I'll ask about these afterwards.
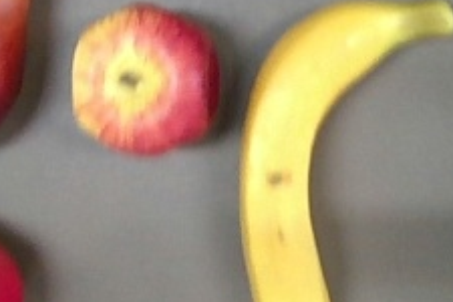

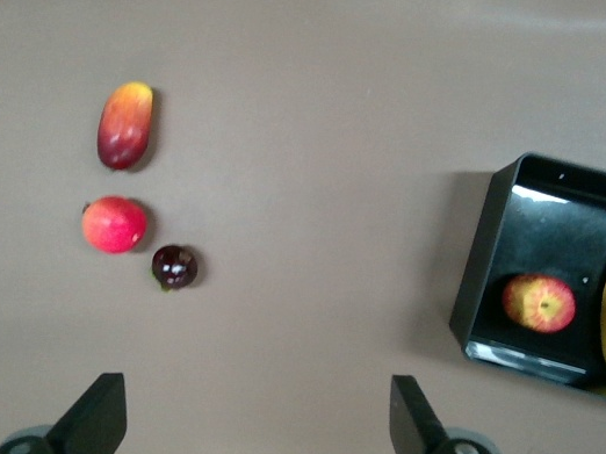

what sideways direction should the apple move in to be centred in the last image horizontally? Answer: Left.
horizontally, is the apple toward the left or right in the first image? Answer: Left.
